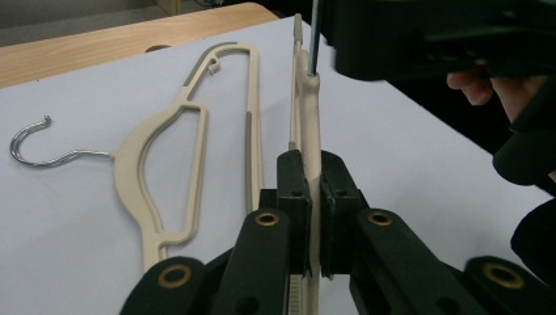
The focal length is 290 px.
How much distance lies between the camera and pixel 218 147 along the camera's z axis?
287 mm

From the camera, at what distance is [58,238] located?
203 millimetres

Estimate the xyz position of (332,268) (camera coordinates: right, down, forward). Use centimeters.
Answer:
(1.5, 3.1, 8.0)

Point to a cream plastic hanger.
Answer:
(308, 99)

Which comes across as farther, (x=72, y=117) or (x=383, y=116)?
(x=383, y=116)

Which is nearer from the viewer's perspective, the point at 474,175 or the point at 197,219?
the point at 197,219

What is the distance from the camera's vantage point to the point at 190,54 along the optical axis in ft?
1.204

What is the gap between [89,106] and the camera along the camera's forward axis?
27.9 cm

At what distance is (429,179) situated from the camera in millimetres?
332

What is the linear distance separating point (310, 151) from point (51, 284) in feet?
0.671

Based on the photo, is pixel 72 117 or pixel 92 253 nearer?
pixel 92 253

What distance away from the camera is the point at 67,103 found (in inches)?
10.85

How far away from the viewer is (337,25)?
7.5cm

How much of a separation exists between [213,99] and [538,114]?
11.45 inches

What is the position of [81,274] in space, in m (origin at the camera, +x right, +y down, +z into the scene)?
(-0.134, 0.080, 0.192)

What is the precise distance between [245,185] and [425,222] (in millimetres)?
188

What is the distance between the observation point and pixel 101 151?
0.251 meters

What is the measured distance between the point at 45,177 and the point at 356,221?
0.846 ft
